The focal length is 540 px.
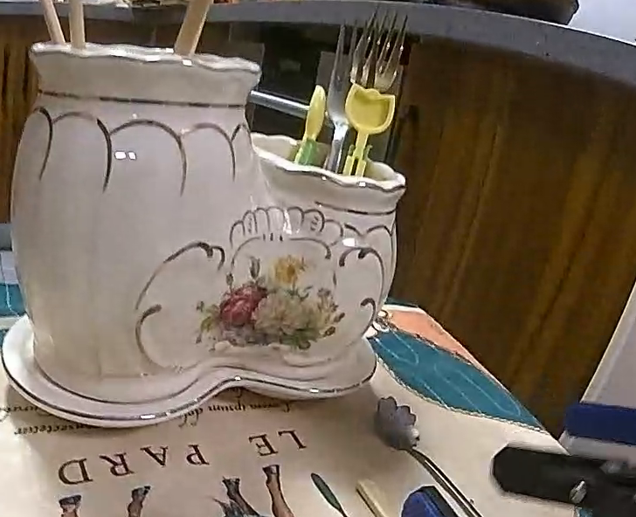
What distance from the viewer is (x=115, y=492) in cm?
17.3

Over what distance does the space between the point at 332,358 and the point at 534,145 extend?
432 millimetres

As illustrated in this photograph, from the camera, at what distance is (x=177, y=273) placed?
6.87 inches

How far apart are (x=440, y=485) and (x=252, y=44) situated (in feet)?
3.258

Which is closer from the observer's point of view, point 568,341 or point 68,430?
point 68,430

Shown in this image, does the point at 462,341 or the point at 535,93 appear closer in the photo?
the point at 535,93

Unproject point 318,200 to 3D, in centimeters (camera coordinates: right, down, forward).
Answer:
(0.1, -2.3, 21.3)

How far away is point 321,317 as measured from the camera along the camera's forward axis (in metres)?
0.224

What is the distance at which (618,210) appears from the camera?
477 millimetres

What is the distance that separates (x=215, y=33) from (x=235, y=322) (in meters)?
1.137

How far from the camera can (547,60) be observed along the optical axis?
0.512 meters

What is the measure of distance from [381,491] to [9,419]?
0.539 feet

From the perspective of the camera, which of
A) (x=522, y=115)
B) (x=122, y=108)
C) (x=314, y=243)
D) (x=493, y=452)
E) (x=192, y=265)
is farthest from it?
(x=522, y=115)

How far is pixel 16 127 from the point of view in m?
1.351

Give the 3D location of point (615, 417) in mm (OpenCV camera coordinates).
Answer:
(154, 69, 232)

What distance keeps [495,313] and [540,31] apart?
0.319 meters

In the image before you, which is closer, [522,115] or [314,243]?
[314,243]

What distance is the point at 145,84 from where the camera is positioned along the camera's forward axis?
0.502 feet

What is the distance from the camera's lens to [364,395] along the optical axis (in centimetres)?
29.0

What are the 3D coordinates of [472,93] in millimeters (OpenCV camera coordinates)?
(196, -204, 626)

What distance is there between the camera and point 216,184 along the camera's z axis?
17.5 centimetres

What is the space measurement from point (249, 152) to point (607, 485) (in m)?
0.165

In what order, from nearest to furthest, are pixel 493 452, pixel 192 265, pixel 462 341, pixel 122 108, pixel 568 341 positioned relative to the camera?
pixel 122 108
pixel 192 265
pixel 493 452
pixel 568 341
pixel 462 341
